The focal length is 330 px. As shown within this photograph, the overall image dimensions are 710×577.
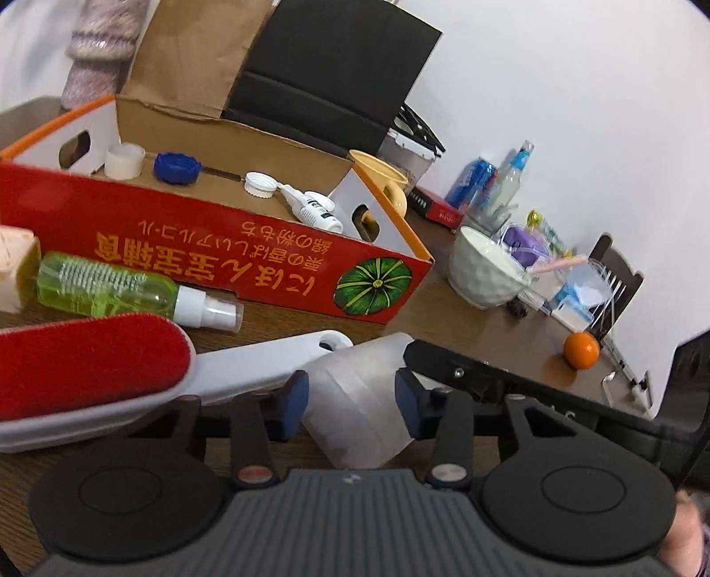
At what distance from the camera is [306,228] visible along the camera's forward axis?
0.653 feet

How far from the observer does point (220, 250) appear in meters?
0.19

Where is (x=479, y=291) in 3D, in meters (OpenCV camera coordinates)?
(0.157, -0.006, 0.394)

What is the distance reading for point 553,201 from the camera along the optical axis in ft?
2.52

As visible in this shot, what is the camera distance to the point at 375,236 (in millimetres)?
330

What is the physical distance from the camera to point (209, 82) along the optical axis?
0.41 meters

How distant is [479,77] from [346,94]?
12.68 inches

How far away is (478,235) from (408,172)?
0.635ft

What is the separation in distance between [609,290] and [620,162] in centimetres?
49.6

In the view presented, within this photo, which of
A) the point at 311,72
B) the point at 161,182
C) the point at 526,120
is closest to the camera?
the point at 161,182

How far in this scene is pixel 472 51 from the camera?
50.3cm

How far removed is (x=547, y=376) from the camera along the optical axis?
37.1 cm

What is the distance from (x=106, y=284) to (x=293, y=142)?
298 millimetres

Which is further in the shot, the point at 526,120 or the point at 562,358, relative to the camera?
the point at 526,120

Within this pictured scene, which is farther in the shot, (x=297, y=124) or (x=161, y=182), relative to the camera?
(x=297, y=124)

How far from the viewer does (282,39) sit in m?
0.37

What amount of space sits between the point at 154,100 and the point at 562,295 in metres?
0.84

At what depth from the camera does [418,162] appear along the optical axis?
54.9cm

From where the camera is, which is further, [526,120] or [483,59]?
[526,120]

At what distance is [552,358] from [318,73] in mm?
553

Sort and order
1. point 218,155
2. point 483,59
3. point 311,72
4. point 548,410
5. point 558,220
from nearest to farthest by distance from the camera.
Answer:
point 548,410, point 218,155, point 311,72, point 483,59, point 558,220

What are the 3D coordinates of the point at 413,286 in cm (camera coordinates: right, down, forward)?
(4.7, -0.8, 26.3)

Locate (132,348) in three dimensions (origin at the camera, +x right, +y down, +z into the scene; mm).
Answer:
(-100, 23, 124)
